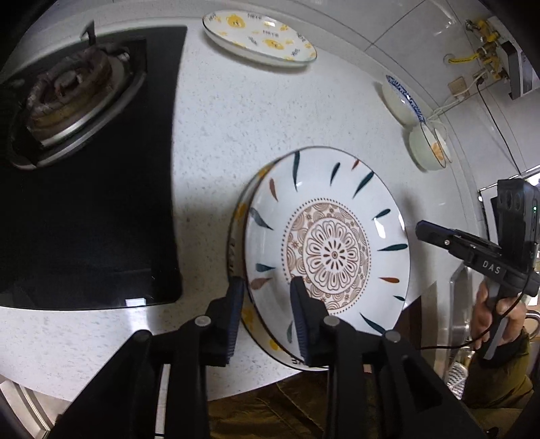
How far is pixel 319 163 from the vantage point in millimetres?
186

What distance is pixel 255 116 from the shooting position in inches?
8.34

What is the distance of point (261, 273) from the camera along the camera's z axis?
0.480 ft

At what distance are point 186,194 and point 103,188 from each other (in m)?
0.07

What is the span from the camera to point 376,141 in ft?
1.01

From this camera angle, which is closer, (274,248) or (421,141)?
(274,248)

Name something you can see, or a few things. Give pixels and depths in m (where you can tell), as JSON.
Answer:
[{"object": "bear plate", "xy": [240, 209]}, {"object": "counter", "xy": [219, 142], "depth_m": 0.186}, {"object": "mandala plate", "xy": [334, 257], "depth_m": 0.195}]

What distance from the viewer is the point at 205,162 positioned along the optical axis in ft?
0.58

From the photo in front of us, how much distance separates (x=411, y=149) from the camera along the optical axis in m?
0.36

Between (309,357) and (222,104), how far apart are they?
9.35 inches

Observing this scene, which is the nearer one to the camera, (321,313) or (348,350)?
(348,350)

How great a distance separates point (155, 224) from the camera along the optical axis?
144 mm

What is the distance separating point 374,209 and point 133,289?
24.7 centimetres

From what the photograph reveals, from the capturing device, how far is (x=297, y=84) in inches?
10.21

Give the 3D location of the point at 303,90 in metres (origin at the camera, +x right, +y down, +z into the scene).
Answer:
(0.055, -0.207, 0.262)

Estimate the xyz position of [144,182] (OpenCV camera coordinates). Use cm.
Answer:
(-10.1, -3.6, 14.6)

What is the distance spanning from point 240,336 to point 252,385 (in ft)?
0.17

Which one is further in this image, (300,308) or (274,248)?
(274,248)
